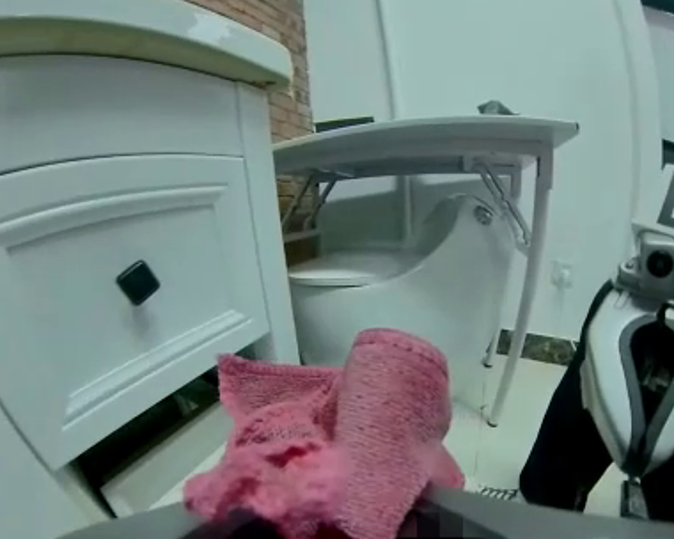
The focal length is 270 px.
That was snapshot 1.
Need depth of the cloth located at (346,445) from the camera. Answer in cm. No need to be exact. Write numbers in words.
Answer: six centimetres
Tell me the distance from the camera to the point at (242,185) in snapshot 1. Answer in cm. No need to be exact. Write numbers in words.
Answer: thirty-one centimetres
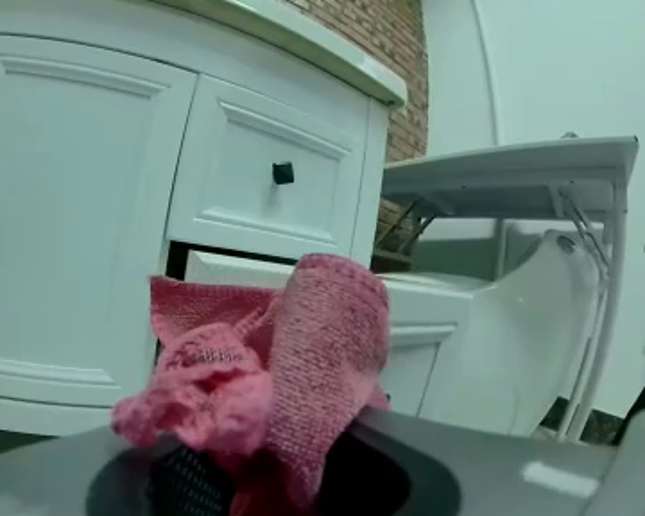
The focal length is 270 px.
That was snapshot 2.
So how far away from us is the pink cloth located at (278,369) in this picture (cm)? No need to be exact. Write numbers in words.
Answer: seven centimetres
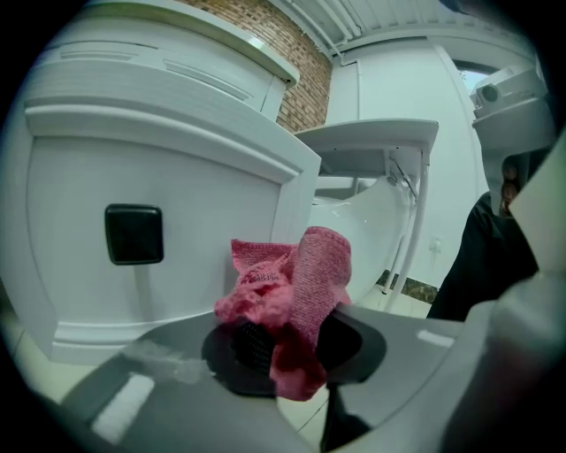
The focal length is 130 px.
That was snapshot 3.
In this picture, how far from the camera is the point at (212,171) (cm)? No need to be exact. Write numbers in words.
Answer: seven centimetres
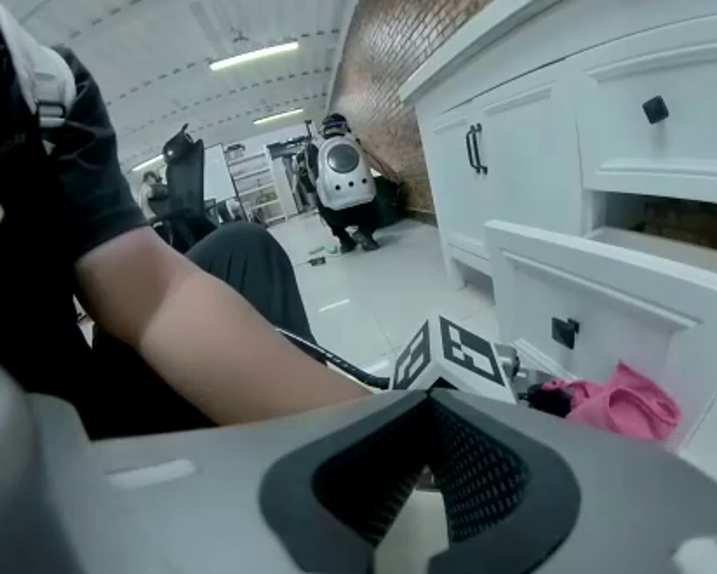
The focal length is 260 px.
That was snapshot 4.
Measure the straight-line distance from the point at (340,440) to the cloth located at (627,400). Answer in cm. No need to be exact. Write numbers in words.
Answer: twenty-one centimetres
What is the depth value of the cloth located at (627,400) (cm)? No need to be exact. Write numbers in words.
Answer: twelve centimetres
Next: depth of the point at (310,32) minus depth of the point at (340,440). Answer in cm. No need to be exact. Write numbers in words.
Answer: two hundred ninety-one centimetres
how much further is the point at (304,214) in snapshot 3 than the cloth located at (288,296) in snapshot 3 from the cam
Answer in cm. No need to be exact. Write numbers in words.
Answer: eight centimetres
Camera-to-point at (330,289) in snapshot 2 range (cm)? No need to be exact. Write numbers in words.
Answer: eight centimetres
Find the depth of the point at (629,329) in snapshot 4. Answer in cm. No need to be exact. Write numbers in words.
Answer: fifteen centimetres
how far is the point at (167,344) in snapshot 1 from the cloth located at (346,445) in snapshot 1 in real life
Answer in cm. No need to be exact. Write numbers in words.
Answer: twenty-four centimetres
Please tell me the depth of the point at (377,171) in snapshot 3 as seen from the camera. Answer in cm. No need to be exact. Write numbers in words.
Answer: sixty-nine centimetres
